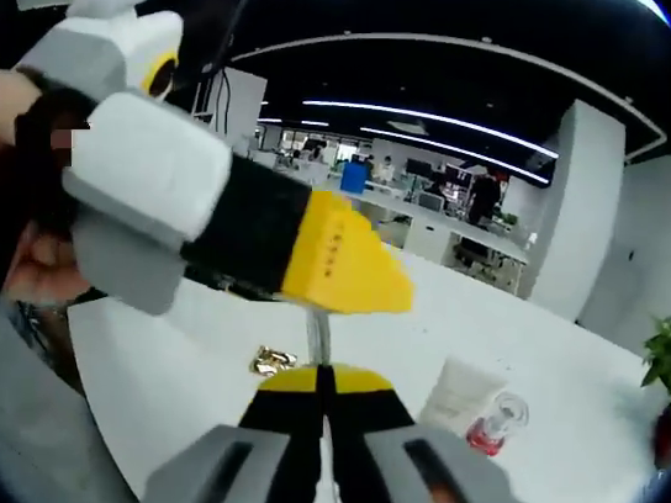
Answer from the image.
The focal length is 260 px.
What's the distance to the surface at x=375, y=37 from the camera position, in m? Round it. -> 2.1 meters
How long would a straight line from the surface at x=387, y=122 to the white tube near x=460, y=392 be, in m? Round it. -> 5.8 meters
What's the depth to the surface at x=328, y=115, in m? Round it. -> 5.2 meters
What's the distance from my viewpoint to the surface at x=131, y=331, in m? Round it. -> 0.3 meters
